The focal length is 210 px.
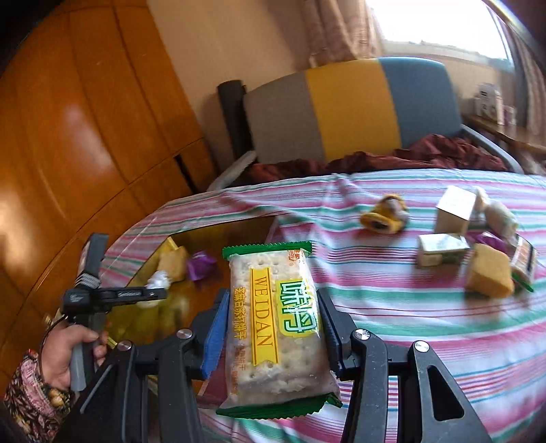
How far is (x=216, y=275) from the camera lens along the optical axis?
0.34 metres

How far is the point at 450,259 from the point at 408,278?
0.216 feet

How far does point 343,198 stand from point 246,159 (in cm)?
75.4

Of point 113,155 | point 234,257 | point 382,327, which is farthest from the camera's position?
point 113,155

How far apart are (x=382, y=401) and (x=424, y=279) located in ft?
0.72

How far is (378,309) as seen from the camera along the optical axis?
197 mm

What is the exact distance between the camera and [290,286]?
0.11 meters

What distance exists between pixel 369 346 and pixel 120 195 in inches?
44.13

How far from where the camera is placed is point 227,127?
113.7 cm

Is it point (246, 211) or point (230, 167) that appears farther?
point (230, 167)

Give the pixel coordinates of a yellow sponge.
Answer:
(488,273)

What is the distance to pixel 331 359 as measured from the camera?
0.08 meters

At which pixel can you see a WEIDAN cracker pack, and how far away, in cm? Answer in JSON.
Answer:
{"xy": [273, 320], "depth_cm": 9.5}

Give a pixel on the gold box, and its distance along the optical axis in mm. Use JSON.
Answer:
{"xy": [212, 235], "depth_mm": 395}

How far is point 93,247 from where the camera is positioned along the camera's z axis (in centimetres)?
19.7

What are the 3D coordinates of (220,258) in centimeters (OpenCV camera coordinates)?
(-9.5, 3.7, 37.8)

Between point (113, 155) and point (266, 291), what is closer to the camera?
point (266, 291)

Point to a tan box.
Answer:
[454,210]

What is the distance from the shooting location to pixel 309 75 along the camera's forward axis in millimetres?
778

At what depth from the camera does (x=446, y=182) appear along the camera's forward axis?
32.5 cm

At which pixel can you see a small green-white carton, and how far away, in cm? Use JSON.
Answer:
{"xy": [440, 249], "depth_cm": 18.9}

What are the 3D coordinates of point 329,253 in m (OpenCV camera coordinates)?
(0.084, 0.022, 0.298)

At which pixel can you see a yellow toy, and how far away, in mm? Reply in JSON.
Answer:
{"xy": [386, 215], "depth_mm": 258}
